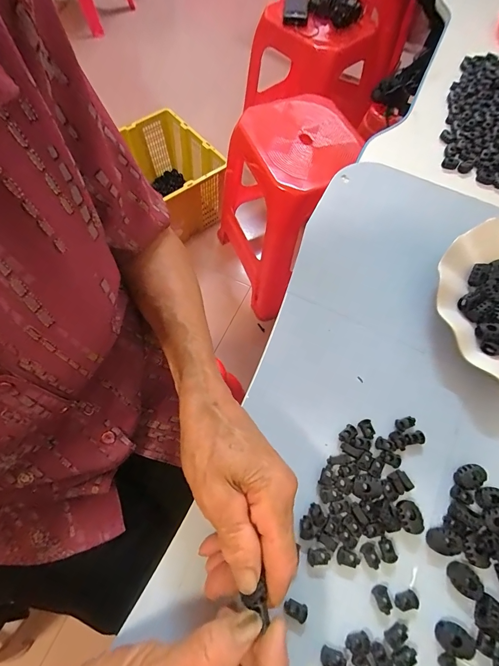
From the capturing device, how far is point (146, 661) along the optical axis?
0.546 ft

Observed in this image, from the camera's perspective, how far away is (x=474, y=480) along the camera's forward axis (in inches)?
9.94

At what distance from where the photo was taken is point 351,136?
79.4cm

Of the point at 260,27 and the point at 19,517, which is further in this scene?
the point at 260,27

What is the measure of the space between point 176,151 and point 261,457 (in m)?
1.350

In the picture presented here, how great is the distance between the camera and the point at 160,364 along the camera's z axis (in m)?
0.371

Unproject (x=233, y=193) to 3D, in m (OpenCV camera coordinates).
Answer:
(-0.053, -0.456, 1.089)

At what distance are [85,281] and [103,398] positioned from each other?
0.473 ft

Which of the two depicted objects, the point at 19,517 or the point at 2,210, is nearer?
the point at 2,210

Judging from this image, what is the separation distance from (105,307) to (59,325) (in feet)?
0.127

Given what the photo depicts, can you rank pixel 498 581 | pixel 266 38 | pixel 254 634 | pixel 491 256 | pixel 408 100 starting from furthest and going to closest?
1. pixel 266 38
2. pixel 408 100
3. pixel 491 256
4. pixel 498 581
5. pixel 254 634

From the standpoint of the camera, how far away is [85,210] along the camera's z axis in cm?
21.5

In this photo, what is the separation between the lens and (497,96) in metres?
0.528

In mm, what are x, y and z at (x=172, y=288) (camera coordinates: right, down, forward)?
(-69, -40, 299)

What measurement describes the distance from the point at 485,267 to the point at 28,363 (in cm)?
38.3

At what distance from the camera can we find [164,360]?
0.373m

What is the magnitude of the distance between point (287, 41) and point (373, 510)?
4.171 ft

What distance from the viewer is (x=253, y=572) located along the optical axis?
0.623 ft

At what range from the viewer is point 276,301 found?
1.012 meters

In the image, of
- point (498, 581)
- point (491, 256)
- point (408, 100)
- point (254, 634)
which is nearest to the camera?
point (254, 634)

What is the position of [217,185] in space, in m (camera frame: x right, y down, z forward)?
(-0.109, -0.498, 1.121)

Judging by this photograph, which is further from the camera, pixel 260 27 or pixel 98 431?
pixel 260 27

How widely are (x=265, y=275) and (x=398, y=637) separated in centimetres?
85.7
